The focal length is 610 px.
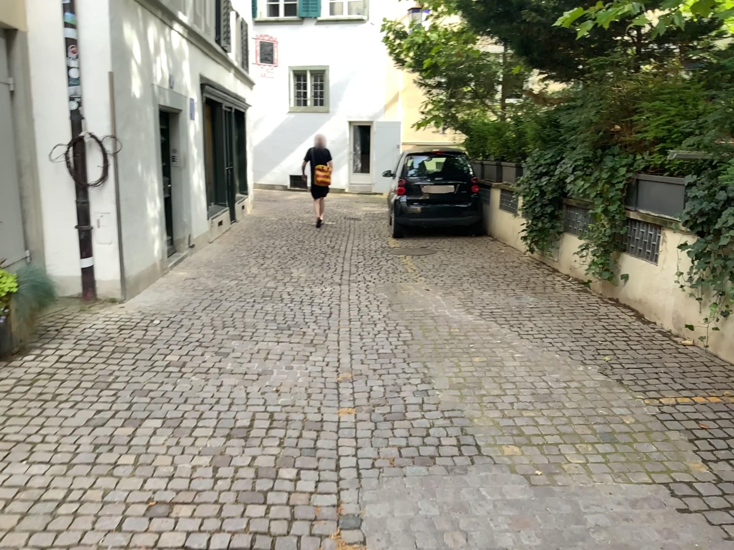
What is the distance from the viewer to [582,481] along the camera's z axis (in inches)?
109

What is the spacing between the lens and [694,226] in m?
4.44

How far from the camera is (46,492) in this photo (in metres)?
2.61

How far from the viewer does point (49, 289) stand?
14.5ft

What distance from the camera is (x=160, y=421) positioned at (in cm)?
332

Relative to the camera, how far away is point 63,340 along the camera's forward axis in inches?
179

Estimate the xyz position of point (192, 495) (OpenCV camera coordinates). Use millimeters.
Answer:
(-721, 942, 2623)

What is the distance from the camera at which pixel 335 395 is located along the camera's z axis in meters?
3.74

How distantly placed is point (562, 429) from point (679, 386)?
1.11 meters

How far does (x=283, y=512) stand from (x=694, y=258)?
3487 mm

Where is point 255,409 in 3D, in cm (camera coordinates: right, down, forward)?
(-60, 77, 351)

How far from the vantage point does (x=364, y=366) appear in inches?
167

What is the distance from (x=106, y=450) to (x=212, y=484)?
2.12 feet

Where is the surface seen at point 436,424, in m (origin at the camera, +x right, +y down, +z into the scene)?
(0.41, 0.81, 3.36)

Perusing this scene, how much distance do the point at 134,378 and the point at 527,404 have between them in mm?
2434

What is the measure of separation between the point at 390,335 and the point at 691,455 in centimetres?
243

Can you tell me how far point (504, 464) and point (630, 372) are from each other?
5.37 ft

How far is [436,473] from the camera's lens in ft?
9.37
